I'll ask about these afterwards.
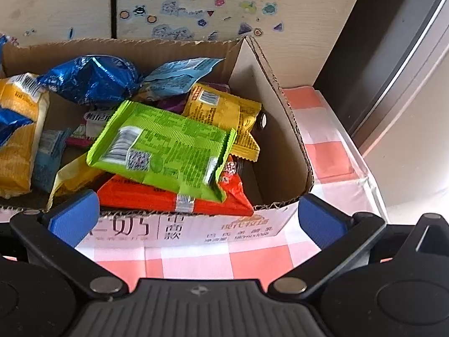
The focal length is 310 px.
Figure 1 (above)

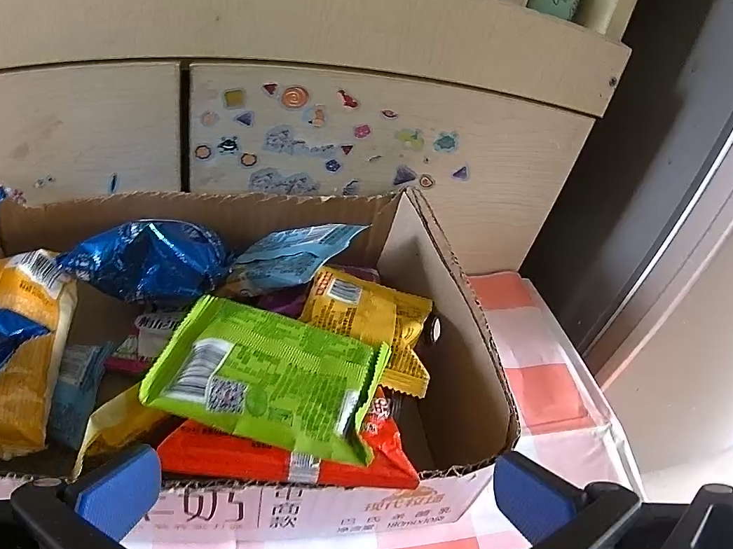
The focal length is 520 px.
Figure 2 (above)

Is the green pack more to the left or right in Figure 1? left
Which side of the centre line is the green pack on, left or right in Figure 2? left
